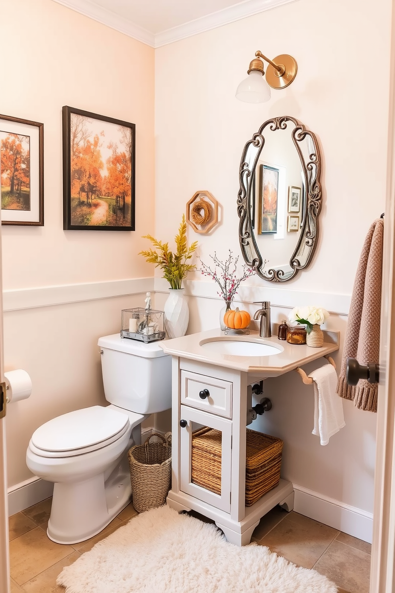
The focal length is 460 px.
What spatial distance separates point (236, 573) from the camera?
5.75 feet

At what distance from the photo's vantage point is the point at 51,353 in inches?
90.7

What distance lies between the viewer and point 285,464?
2.30 m

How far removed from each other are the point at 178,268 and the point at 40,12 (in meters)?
1.39

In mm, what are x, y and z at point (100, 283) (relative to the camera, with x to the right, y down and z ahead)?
(-532, -69, 2516)

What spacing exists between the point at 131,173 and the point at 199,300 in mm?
822

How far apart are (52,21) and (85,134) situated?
515mm

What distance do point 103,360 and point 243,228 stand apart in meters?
1.01

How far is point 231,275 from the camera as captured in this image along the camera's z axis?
7.98 ft

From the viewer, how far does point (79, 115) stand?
2.31 metres

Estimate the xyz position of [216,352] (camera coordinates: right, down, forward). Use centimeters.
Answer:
(9, 26, 213)

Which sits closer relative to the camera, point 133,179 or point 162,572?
point 162,572

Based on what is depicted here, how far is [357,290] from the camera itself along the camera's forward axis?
158cm

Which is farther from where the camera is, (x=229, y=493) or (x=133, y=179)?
(x=133, y=179)

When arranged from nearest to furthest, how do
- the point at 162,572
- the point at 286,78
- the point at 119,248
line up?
the point at 162,572 → the point at 286,78 → the point at 119,248

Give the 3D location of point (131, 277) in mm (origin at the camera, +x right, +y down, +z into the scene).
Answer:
(-390, -115, 2729)

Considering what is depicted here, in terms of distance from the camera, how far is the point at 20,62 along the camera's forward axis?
6.73ft

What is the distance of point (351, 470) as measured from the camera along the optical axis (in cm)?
208

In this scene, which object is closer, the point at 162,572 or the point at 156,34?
the point at 162,572

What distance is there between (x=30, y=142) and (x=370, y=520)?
2274 mm

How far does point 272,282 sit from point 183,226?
0.64m

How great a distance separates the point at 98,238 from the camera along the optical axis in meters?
2.50

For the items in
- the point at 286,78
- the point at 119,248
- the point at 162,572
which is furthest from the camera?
the point at 119,248
